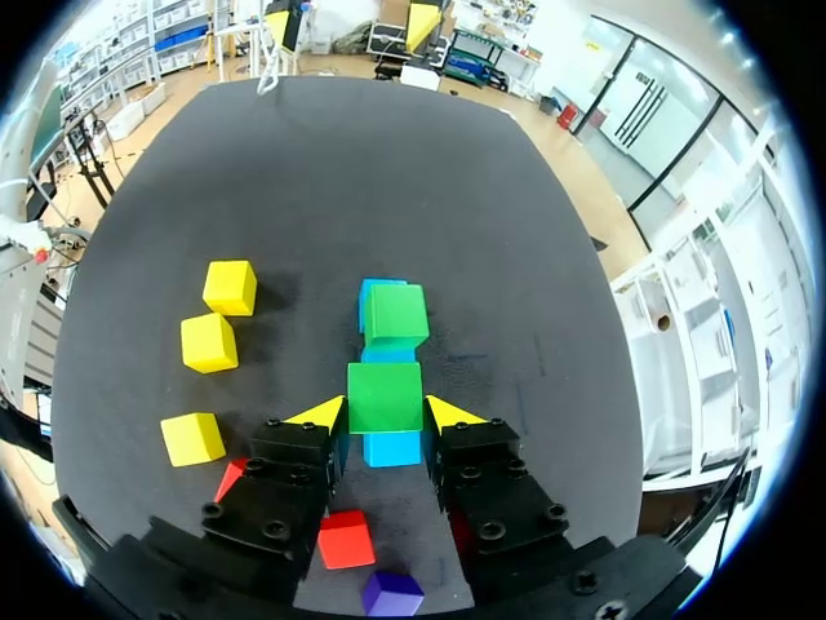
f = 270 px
Which direction, left or right as seen in the image, should the red cube at x=340, y=526 be nudged to get it farther from the yellow cube at x=194, y=442?
[A] left
[B] right
Answer:
B
If we cropped this photo down to only its left half, would the yellow cube at x=194, y=442 still be in it?
[A] no
[B] yes
Answer:
B
If the image is revealed gradually from the bottom up, which of the red cube at x=340, y=526 or the green cube at x=385, y=394 appears first?
[A] the green cube
[B] the red cube
Answer:
B
